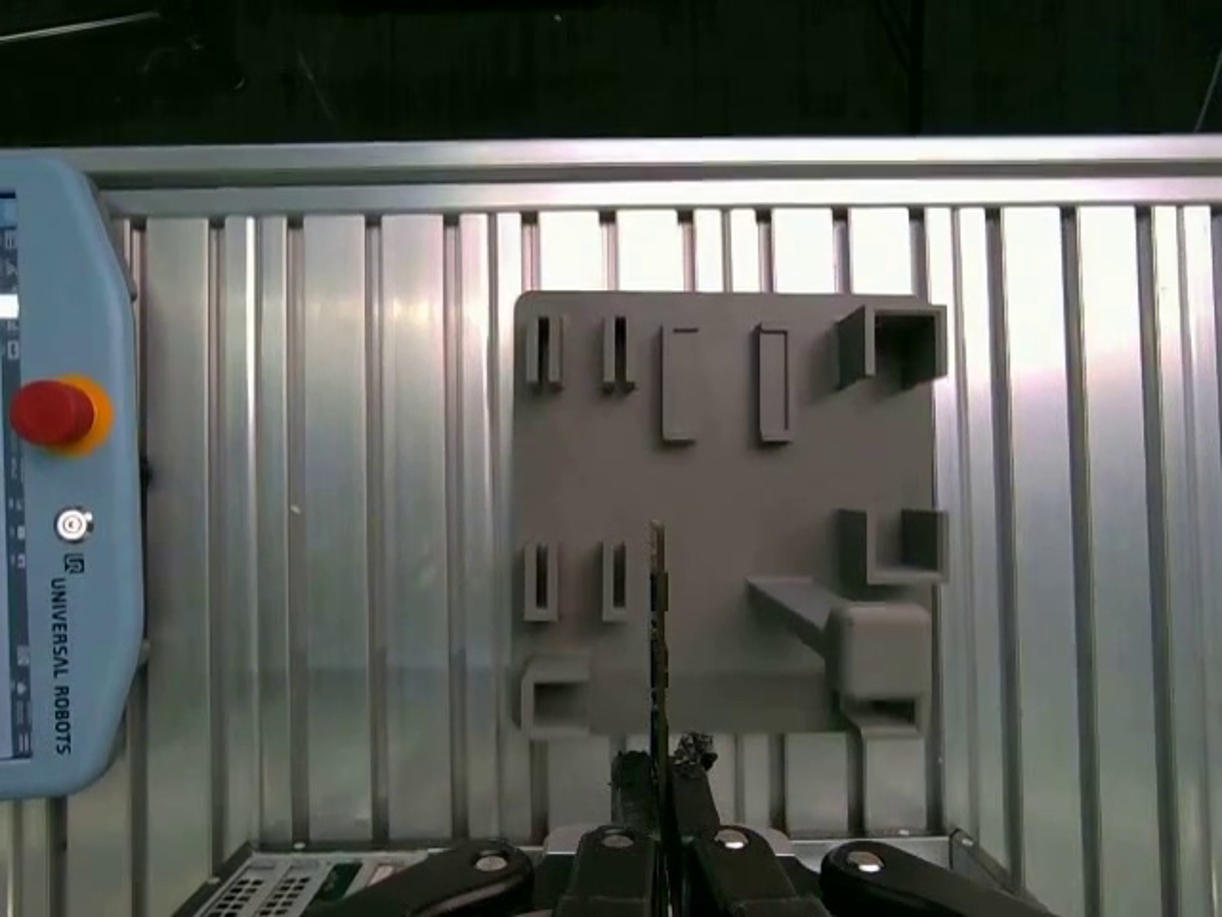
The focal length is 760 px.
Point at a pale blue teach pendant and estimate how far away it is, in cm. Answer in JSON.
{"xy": [65, 575], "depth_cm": 33.9}
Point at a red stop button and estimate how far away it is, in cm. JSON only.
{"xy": [50, 409], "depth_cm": 32.2}
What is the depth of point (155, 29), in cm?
114.8
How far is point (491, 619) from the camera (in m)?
0.374
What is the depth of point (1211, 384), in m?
0.385
